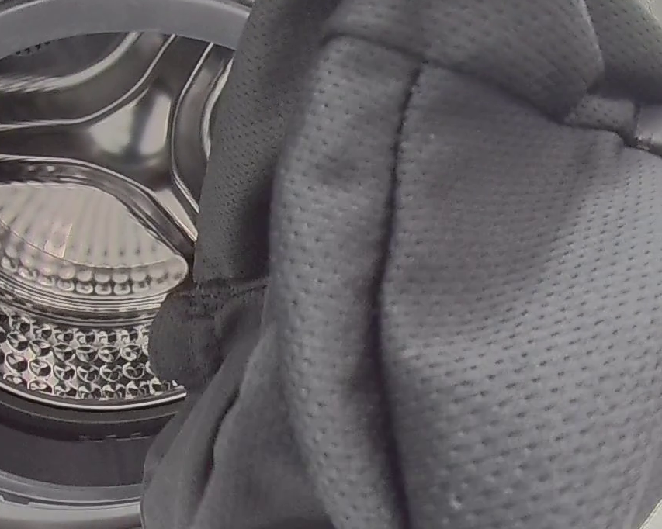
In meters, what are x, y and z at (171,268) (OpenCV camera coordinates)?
(-0.206, 0.004, 0.532)

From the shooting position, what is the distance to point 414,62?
0.170ft

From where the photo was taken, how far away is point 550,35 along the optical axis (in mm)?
47

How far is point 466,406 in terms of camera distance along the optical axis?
4.5cm

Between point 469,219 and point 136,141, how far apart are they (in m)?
0.43

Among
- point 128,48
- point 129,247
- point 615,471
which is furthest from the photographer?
point 129,247

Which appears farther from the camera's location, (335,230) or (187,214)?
(187,214)

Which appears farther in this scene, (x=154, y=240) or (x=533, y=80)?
(x=154, y=240)

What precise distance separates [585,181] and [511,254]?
1.8cm

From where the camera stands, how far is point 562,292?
47 mm

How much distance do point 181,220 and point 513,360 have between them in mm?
490

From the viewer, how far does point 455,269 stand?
5.1cm

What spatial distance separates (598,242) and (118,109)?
43.1cm

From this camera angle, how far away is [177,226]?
492 millimetres

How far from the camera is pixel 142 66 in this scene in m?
0.36

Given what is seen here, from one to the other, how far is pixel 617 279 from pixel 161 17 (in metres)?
0.15

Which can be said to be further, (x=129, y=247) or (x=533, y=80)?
(x=129, y=247)

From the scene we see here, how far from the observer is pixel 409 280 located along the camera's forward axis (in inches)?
2.06

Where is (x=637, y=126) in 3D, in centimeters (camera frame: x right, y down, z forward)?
(5.2, -2.7, 5.6)

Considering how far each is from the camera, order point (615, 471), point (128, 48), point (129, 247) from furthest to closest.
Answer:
point (129, 247) → point (128, 48) → point (615, 471)

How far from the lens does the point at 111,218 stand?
45.1 cm

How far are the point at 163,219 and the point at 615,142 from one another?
488 millimetres

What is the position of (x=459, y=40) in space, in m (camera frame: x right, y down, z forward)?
(0.015, -0.031, 0.049)
